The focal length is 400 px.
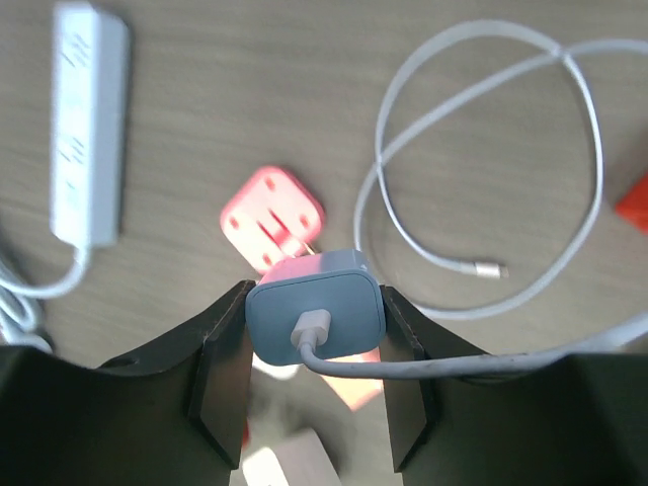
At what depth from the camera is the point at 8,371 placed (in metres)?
0.035

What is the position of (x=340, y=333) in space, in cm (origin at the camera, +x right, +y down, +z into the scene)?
(0.5, 2.8, 12.1)

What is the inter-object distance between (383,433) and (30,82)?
0.408 metres

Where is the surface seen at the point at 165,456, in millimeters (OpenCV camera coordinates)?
(-27, 36, 66)

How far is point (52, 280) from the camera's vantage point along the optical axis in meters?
0.362

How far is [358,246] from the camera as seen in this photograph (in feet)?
0.919

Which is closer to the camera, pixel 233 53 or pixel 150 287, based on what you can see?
pixel 233 53

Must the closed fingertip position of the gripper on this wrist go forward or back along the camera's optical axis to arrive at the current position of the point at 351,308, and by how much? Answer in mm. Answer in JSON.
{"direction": "back", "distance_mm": 30}

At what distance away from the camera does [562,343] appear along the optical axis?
25.5 centimetres

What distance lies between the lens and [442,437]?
0.205 ft

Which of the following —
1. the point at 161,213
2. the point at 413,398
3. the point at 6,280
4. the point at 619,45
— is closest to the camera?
the point at 413,398

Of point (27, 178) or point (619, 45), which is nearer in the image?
point (619, 45)

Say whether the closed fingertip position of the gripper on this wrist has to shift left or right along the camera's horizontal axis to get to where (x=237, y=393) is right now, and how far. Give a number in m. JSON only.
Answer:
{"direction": "left", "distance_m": 0.021}

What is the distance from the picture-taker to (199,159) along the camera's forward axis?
0.992 ft

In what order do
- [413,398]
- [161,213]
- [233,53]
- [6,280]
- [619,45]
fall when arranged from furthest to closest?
[6,280], [161,213], [233,53], [619,45], [413,398]

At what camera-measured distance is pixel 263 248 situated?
11.13 inches

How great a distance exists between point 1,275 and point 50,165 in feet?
0.349

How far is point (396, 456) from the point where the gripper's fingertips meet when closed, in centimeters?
6.3

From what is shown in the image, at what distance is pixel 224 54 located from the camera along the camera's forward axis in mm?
283

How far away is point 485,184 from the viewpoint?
0.252 m

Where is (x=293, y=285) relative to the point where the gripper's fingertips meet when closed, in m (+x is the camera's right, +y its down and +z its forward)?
(-0.007, -0.005, -0.030)

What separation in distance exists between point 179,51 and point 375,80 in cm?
14.9

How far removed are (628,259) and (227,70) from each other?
0.956 ft

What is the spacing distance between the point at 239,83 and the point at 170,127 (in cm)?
6.6

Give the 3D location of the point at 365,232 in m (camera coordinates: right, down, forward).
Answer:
(0.028, -0.007, 0.278)

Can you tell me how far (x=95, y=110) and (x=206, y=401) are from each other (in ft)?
0.923

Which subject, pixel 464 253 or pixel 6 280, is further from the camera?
pixel 6 280
